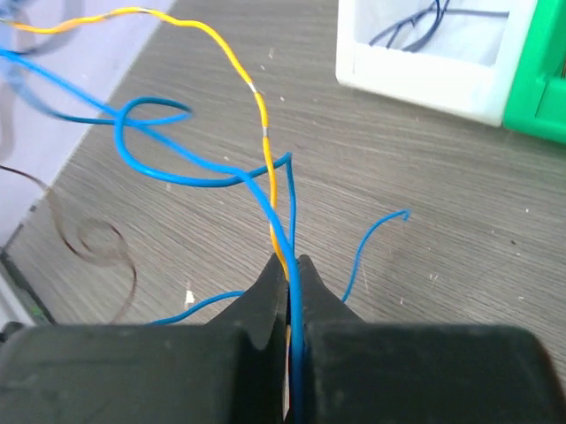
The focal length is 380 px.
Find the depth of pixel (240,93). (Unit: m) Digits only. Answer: 0.381
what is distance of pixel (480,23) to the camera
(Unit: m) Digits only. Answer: 0.266
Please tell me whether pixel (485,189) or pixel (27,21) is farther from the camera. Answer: pixel (27,21)
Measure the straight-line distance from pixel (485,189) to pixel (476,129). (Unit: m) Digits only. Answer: 0.044
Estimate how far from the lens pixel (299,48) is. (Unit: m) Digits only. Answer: 0.363
